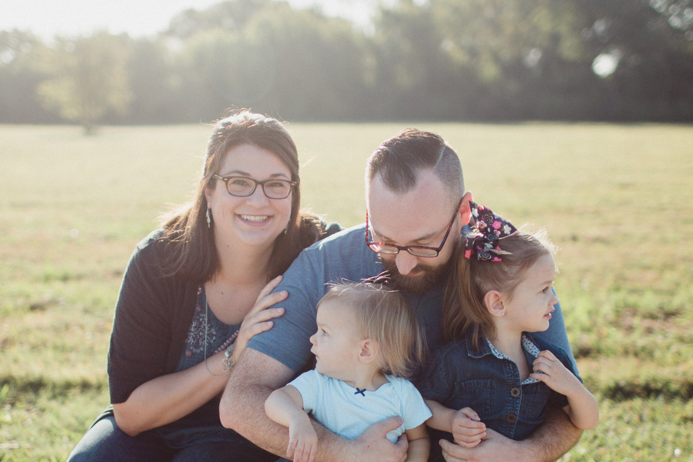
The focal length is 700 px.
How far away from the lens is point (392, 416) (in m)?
2.06

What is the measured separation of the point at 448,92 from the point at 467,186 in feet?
135

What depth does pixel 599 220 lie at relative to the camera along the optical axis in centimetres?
911

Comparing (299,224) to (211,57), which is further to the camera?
(211,57)

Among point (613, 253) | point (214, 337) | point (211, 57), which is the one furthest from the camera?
point (211, 57)

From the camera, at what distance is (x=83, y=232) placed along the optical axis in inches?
341

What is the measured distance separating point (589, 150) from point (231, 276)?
1930cm

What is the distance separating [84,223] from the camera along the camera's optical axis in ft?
30.5

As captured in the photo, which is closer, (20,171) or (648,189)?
(648,189)

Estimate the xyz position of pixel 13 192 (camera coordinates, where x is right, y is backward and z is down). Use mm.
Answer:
(-5953, -12563, -664)

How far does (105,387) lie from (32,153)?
68.0 feet

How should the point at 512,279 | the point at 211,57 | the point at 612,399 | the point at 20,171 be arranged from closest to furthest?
1. the point at 512,279
2. the point at 612,399
3. the point at 20,171
4. the point at 211,57

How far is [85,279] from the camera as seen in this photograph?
250 inches

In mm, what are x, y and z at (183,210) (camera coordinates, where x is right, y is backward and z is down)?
(-599, -2580, -71)

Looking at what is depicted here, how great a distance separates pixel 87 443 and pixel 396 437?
1.12 meters

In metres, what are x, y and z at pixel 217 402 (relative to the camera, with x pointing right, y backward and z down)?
(-0.48, -2.55, 0.64)

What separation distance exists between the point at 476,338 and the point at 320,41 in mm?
55221

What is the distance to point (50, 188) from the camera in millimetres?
13207

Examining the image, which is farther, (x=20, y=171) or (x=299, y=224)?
(x=20, y=171)

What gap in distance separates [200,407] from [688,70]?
5198 centimetres

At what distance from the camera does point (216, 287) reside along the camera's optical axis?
2.58m

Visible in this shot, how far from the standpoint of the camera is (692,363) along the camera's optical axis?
420 centimetres

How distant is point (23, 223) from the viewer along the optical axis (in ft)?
30.6
